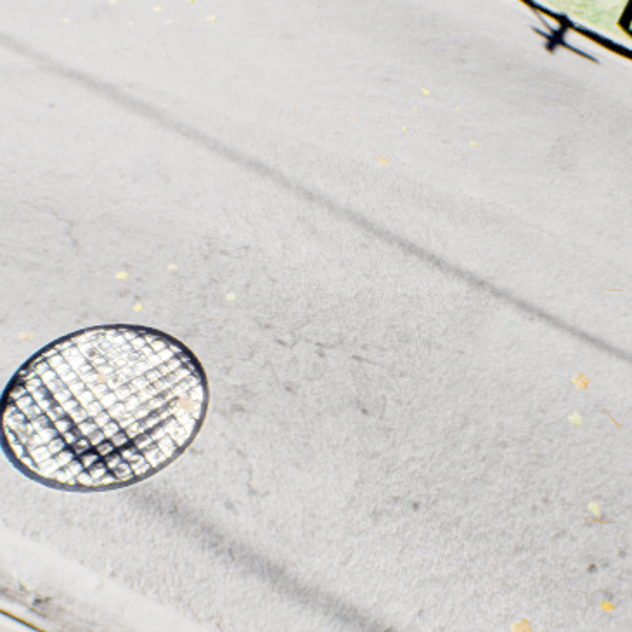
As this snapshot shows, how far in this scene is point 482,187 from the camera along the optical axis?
524cm

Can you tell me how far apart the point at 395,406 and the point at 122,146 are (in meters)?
3.24

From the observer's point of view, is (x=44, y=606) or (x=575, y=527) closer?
(x=44, y=606)

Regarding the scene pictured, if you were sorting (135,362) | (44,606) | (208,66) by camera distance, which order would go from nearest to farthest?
1. (44,606)
2. (135,362)
3. (208,66)

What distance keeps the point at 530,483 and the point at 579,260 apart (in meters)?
2.31

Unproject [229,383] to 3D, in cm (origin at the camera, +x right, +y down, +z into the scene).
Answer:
(-53, 45, 376)

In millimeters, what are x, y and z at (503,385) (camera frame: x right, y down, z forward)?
(1376, 509, 3860)

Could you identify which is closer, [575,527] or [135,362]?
[575,527]

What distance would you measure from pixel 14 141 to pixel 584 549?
17.2 ft

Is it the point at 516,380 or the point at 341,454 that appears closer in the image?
the point at 341,454

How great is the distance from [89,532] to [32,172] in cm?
295

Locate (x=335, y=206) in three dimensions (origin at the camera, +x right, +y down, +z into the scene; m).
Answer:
(0.20, -0.93, 4.88)

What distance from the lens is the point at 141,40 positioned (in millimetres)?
6127

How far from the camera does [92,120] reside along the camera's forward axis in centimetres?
526

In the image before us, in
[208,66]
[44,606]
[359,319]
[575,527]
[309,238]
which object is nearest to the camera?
[44,606]

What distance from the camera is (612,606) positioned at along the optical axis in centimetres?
293

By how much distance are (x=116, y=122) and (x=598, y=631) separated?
211 inches

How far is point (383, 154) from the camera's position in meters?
5.38

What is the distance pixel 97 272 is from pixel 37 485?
1547mm

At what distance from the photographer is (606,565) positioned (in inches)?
121

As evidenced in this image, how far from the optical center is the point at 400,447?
3.53 metres

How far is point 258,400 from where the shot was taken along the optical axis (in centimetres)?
369

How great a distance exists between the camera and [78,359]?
149 inches
